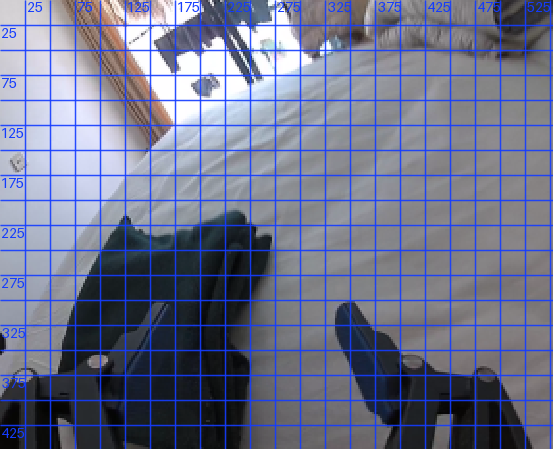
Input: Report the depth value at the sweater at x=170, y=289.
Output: 0.249 m.
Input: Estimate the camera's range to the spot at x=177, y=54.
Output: 3.130 m.
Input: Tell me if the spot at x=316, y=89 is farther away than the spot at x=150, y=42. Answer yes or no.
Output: No.
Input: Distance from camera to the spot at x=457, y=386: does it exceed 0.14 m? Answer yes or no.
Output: No.
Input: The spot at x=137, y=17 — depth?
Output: 2.212 m.
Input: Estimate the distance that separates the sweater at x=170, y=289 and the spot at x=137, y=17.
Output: 3.379 m.
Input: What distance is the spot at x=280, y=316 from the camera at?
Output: 0.224 m.
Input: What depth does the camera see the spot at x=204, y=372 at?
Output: 0.178 m.
